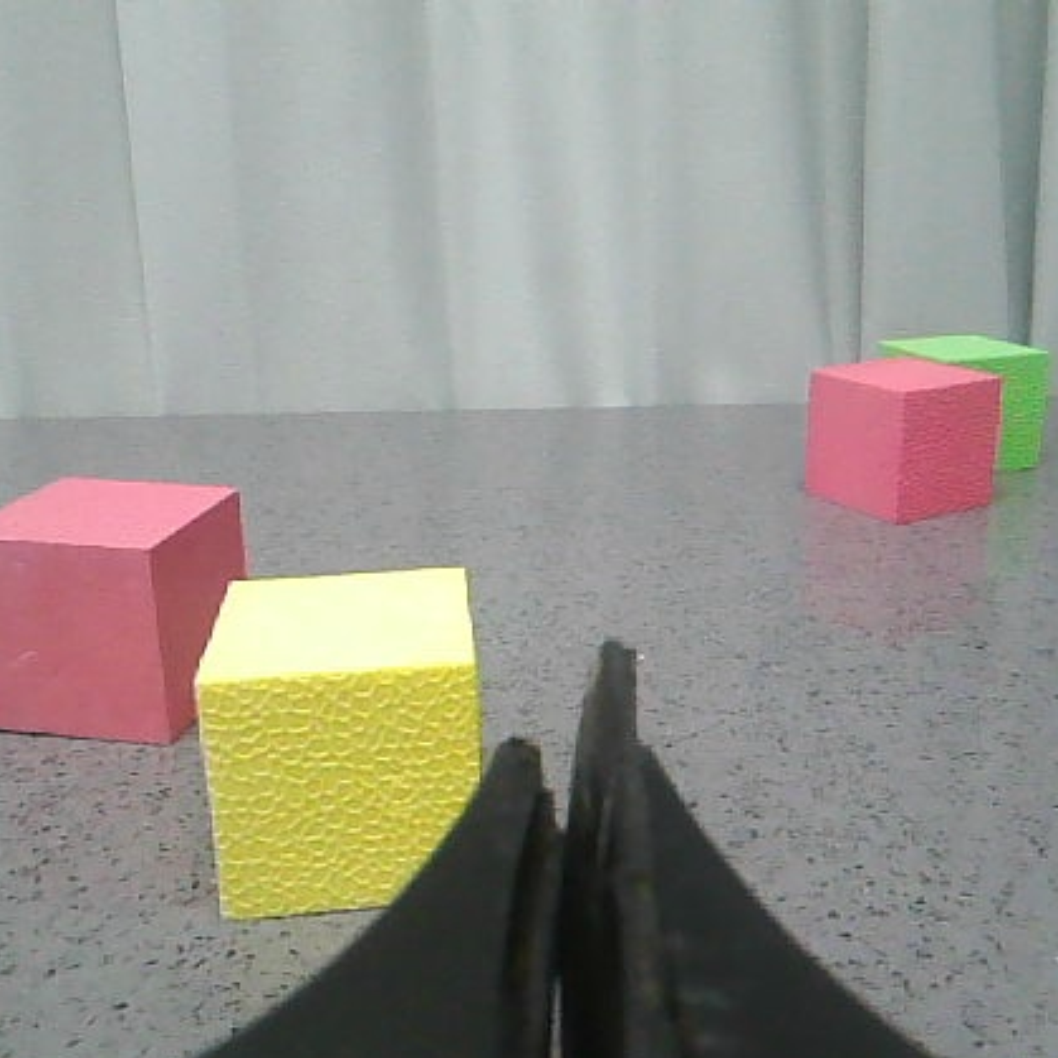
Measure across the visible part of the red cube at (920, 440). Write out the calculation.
Real span ≈ 8.2 cm
Edge pixels: (810, 435), (996, 445)
Apparent span = sqrt((996 - 810)^2 + (445 - 435)^2) = 186 px
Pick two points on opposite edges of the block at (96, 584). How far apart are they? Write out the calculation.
Real span ≈ 8.0 cm
Edge pixels: (88, 736), (102, 481)
Apparent span = sqrt((102 - 88)^2 + (736 - 481)^2) = 255 px
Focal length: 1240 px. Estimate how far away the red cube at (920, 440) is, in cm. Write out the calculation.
Distance = focal length * real span / apparent span = 1240 * 8.2 / 186 = 54.7 cm
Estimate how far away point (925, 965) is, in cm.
26.6
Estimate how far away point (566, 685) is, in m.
0.396
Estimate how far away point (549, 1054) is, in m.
0.087
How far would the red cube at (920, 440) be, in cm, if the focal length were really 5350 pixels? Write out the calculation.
Distance = focal length * real span / apparent span = 5350 * 8.2 / 186 = 235.9 cm
